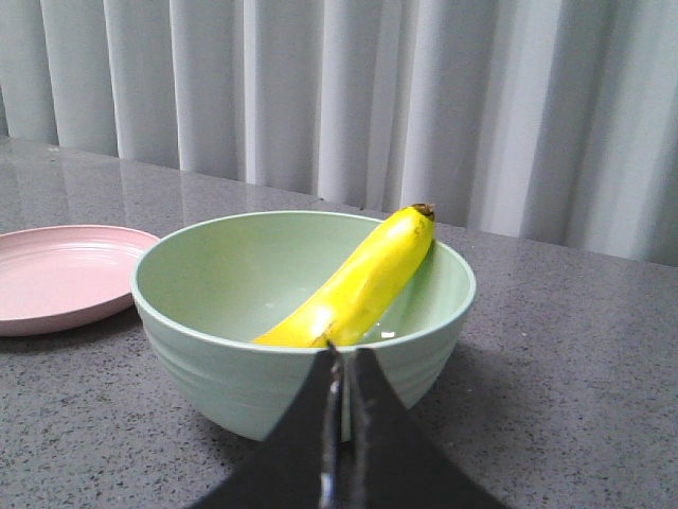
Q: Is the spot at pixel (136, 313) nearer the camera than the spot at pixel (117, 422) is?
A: no
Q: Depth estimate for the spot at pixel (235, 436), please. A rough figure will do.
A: 12 inches
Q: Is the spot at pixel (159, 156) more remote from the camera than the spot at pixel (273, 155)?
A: yes
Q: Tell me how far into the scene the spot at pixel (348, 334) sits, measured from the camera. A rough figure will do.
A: 13 inches
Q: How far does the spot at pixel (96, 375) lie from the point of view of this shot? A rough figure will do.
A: 14 inches
